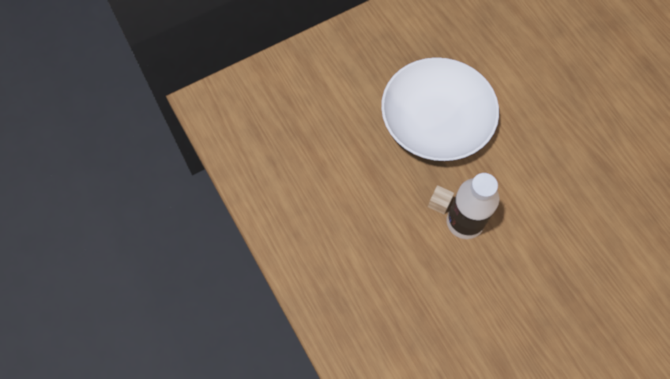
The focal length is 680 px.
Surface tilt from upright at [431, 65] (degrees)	28 degrees
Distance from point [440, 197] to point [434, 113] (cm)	14.3 cm
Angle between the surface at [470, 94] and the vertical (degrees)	51 degrees
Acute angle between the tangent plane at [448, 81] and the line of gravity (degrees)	52 degrees
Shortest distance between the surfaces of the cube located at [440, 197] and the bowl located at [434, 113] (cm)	3.5 cm
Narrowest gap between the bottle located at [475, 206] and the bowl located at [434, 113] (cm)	5.1 cm
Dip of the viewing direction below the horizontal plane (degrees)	68 degrees
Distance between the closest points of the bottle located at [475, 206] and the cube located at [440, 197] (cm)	0.4 cm
